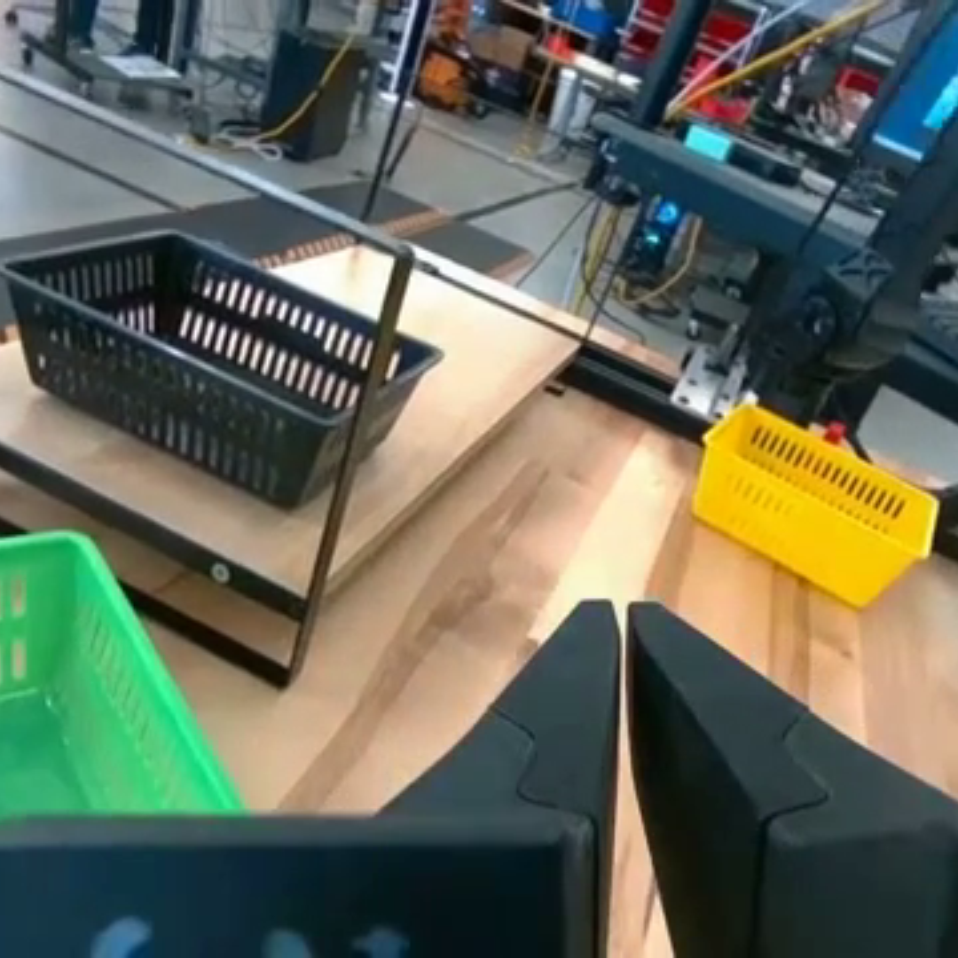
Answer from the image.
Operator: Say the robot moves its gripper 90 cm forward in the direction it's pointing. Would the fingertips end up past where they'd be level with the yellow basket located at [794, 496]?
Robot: yes
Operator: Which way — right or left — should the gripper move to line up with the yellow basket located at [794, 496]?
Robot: right
